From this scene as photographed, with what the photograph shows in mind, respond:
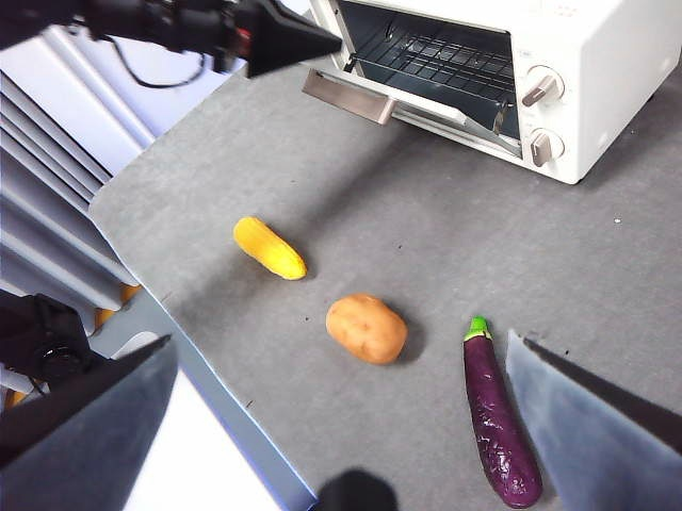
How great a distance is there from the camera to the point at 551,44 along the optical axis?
0.395m

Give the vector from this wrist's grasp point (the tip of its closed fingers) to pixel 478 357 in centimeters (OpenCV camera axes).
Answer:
(12.0, 7.0, 31.1)

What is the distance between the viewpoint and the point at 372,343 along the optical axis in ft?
1.519

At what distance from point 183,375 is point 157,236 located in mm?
248

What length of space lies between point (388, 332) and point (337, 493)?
0.154 meters

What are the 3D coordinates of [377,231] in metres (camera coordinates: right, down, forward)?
(0.035, -0.028, 0.599)

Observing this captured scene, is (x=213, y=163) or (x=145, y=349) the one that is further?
(x=213, y=163)

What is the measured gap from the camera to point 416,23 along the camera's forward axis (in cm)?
68.9

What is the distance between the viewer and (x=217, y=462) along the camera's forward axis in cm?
50.4

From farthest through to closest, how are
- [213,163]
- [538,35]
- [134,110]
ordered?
[134,110] → [213,163] → [538,35]

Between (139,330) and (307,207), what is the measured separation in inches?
49.79

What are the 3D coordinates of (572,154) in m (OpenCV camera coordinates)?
(0.221, -0.099, 0.479)

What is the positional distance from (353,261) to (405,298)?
88 mm

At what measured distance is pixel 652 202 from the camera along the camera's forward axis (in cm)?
49.8

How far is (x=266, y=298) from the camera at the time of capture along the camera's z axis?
1.963 ft

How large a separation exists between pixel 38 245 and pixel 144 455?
1644 millimetres

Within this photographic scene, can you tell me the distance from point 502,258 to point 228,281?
347 millimetres

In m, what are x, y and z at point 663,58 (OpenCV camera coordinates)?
(0.331, -0.207, 0.506)

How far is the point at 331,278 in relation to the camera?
583 millimetres

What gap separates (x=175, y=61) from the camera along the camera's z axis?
4.724 ft

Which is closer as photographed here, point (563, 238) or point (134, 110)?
point (563, 238)

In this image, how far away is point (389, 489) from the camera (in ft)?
1.427

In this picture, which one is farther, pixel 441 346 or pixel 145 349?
pixel 441 346

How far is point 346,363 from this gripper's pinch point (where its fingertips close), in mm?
392

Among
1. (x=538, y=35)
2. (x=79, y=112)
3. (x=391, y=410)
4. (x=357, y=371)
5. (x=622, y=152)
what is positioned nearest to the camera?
(x=538, y=35)

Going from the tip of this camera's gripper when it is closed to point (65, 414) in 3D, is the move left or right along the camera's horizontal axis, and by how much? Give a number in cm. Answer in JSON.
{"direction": "left", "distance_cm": 4.9}

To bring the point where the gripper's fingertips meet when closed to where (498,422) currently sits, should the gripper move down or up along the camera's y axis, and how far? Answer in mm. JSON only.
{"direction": "down", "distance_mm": 114}
